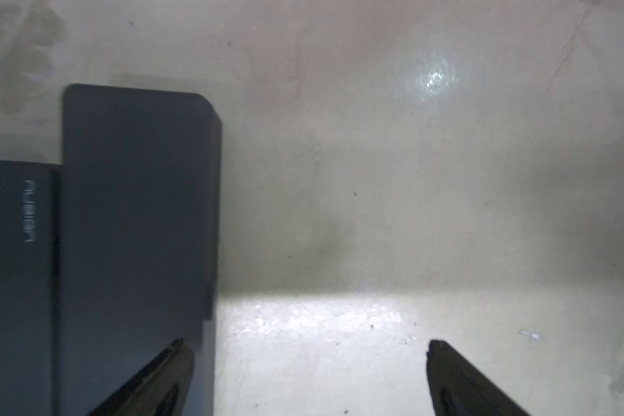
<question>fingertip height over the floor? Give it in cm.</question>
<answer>The drop is 5.5 cm.</answer>
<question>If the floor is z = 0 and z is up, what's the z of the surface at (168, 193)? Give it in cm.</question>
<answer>Its height is 2.5 cm.</answer>
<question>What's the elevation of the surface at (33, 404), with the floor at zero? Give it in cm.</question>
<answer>Its height is 2.5 cm.</answer>
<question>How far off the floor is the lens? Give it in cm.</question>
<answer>The camera is at 14.7 cm.</answer>
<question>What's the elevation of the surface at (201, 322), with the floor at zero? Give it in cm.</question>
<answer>Its height is 2.4 cm.</answer>
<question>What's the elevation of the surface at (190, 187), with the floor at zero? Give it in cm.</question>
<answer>Its height is 2.5 cm.</answer>
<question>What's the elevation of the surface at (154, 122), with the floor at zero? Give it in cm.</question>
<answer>It's 2.5 cm up.</answer>
